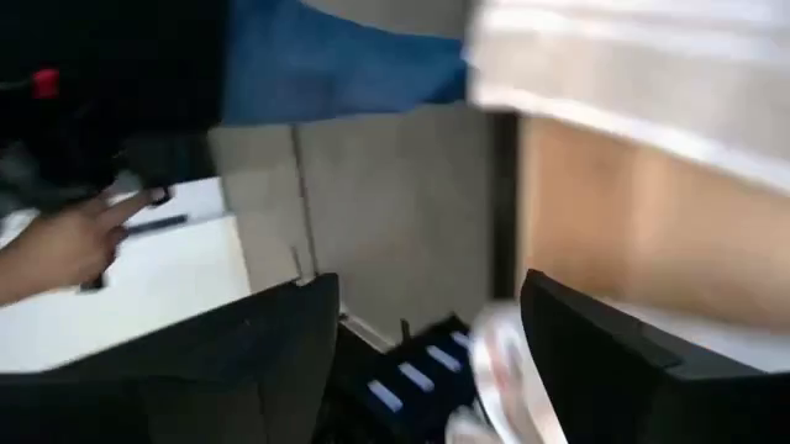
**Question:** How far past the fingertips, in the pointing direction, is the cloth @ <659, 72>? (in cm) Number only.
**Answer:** 5.1

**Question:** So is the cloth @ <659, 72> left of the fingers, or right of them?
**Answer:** right

